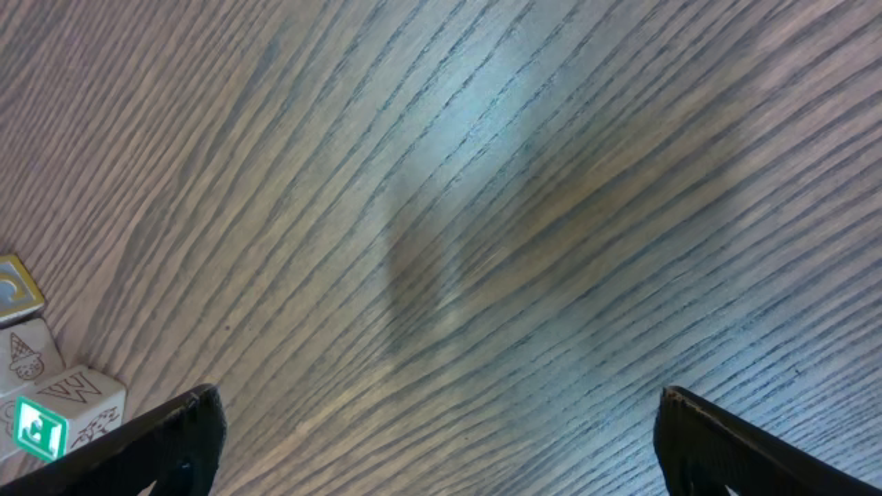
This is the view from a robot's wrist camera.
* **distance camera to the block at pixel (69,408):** 21.0 cm.
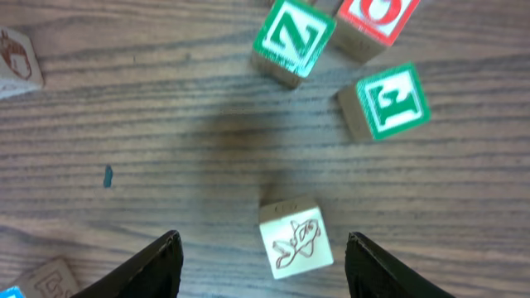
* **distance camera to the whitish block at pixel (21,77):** 14.2 cm.
